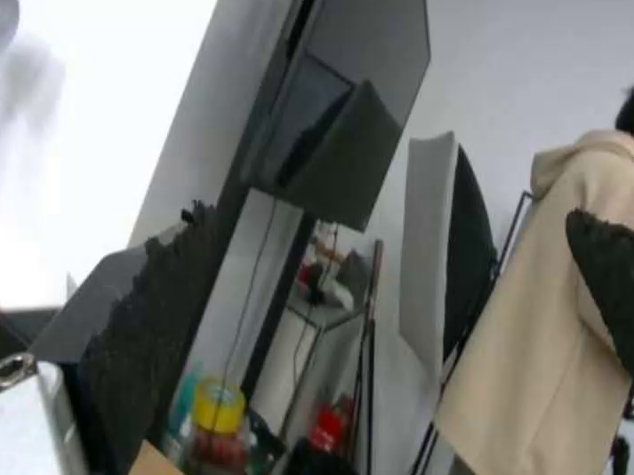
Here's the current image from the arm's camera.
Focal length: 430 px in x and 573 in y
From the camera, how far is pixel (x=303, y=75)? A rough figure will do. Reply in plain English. Its depth is about 30 inches.
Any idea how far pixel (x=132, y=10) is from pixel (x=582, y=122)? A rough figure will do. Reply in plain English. Looks like 105 inches.
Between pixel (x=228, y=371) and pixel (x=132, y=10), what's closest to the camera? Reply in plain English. That's pixel (x=132, y=10).
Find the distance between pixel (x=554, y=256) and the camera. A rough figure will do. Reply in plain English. About 38 inches.
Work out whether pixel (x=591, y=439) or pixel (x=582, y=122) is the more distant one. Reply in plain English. Pixel (x=582, y=122) lies farther out.
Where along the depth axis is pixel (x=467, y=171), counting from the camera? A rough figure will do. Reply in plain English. 62 inches from the camera.
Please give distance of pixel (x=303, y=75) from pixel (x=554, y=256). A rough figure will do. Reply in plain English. They're about 26 inches apart.
